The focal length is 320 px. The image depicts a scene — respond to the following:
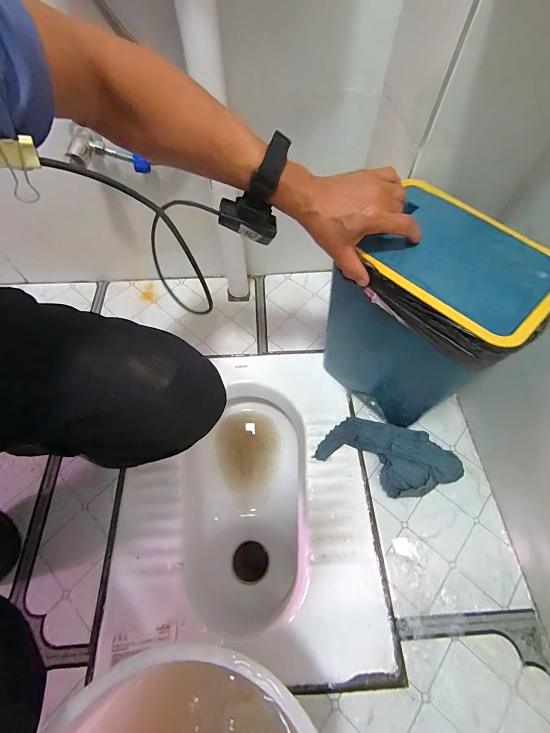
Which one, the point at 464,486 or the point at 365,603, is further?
the point at 464,486

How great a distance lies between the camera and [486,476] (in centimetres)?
58.4

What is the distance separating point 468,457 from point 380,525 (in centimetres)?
21.6

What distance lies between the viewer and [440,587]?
1.627ft

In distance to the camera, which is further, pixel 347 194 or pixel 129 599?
pixel 129 599

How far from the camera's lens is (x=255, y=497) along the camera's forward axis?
2.309ft

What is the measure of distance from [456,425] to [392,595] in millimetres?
327

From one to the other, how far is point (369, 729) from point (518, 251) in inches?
25.32

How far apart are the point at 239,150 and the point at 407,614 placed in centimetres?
65.5

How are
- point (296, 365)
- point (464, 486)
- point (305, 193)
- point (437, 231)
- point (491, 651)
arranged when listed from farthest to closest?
point (296, 365) > point (464, 486) > point (491, 651) > point (437, 231) > point (305, 193)

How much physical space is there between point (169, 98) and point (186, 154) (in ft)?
0.142

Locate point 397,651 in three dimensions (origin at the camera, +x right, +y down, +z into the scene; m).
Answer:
(0.179, 0.416, 0.465)

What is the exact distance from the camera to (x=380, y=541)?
535 millimetres

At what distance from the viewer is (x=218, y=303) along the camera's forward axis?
30.97 inches

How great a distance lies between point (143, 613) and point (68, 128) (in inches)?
30.24

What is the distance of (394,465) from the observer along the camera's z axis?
0.567m

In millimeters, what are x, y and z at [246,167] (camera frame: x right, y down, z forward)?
(-29, -203, 326)

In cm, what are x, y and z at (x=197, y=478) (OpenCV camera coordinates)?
(-14.2, 20.3, 58.1)

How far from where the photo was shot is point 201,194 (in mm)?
623

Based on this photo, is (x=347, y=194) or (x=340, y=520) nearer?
(x=347, y=194)

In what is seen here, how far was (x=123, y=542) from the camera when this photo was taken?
544 millimetres

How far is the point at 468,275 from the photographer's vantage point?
37.2cm

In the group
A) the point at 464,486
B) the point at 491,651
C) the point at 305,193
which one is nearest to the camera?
the point at 305,193
